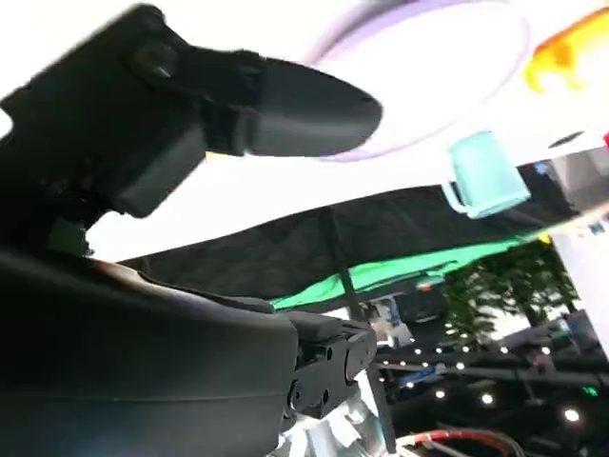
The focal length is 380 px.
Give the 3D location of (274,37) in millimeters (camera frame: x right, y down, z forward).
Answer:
(-19, -120, 229)

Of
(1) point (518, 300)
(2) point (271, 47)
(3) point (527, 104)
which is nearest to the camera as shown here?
(2) point (271, 47)

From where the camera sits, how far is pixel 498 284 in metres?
3.706

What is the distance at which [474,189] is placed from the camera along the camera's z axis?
1.546ft

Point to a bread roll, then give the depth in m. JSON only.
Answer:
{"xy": [571, 57], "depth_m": 0.305}

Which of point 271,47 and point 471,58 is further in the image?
point 471,58

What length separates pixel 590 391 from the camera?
396.9 centimetres

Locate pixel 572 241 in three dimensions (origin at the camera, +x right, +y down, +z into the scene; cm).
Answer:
(154.8, 5.7, 213.7)

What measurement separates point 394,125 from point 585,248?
7.506 ft

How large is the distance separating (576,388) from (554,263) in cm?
163.4

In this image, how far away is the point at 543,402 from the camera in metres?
4.180

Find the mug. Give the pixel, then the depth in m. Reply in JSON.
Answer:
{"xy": [484, 175], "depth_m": 0.466}

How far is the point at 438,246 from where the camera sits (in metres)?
0.961

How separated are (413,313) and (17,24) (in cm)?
323.6

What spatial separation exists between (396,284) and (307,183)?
958mm

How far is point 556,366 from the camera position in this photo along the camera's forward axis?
4.212 metres

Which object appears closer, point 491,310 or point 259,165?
point 259,165

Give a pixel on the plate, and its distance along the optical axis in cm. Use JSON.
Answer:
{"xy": [428, 67], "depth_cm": 29.4}

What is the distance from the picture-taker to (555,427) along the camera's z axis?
13.207 ft

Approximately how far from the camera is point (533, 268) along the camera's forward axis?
3.579 m
